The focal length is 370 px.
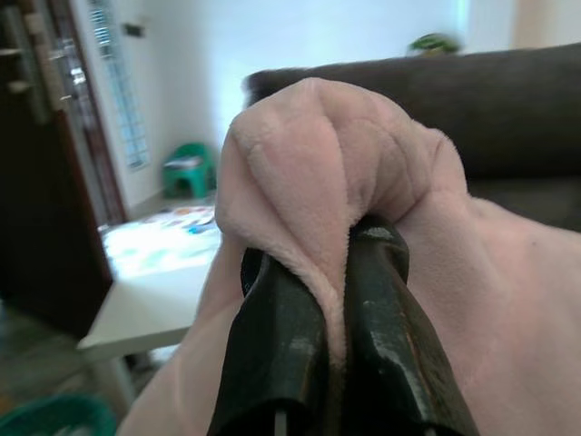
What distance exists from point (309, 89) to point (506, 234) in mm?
76

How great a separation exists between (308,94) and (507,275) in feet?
0.238

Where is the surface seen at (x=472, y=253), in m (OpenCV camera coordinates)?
(0.048, 0.011, 0.097)

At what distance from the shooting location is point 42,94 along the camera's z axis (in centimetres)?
94.2

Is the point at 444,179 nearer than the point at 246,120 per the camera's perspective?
No

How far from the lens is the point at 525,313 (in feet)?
0.307

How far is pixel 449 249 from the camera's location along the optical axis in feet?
0.320

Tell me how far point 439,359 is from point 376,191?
41 millimetres

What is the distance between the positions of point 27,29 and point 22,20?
0.067 ft

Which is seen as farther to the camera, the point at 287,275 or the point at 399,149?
the point at 399,149

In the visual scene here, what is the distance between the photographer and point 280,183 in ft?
0.230

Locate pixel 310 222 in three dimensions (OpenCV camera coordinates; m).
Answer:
(0.003, 0.001, 0.068)

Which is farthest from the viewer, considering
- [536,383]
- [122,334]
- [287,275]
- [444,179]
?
[122,334]

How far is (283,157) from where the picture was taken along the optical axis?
72 mm

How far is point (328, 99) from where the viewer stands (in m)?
0.082

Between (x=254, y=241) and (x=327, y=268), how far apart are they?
15mm

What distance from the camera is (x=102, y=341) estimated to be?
0.869 metres

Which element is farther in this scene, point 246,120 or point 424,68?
point 424,68

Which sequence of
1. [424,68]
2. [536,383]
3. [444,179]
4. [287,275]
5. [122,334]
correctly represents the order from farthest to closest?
[122,334] → [424,68] → [444,179] → [536,383] → [287,275]

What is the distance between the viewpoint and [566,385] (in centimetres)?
8.4

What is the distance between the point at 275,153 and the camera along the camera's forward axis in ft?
0.235

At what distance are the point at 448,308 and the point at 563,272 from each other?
38 mm

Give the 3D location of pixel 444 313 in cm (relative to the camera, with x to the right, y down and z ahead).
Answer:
(3.8, 2.5, 9.2)
